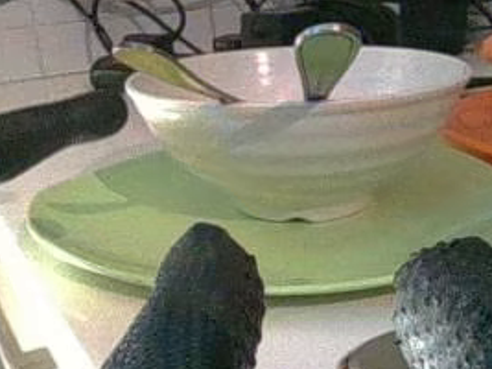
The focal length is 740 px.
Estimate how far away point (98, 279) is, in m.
0.301
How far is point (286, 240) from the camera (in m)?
0.318
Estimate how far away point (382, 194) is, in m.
0.356
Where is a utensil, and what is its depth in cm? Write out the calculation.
Position in the image: (323, 47)
Edges: (297, 67), (356, 53)
Apparent span = sqrt((356 - 297)^2 + (67 - 53)^2) = 61 px
Physical span ≈ 2.1 cm
Depth = focal length * physical span / apparent span = 740 * 2.1 / 61 = 25.5 cm
